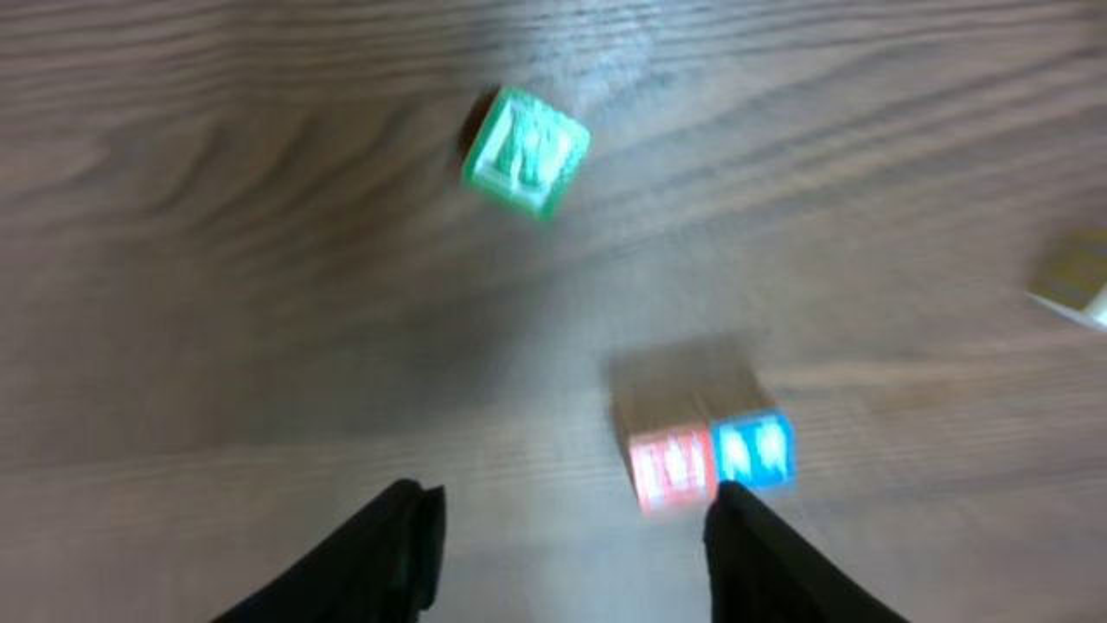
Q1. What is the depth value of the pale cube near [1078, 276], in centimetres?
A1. Around 21.4 cm.

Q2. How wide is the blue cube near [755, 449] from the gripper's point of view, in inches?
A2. Probably around 1.1 in.

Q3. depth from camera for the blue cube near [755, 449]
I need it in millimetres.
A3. Looks like 205 mm.

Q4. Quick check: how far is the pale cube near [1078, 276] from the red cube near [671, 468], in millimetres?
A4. 174 mm

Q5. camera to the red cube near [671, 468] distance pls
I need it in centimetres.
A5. Approximately 20.4 cm.

